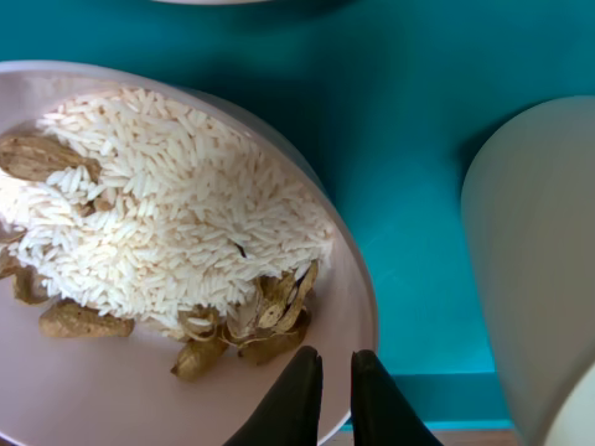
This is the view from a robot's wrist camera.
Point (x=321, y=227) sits 12 cm from the camera.
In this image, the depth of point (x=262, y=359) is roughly 14 cm.
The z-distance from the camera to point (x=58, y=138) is 11 cm.
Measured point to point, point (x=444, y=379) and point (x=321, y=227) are 9 cm apart.
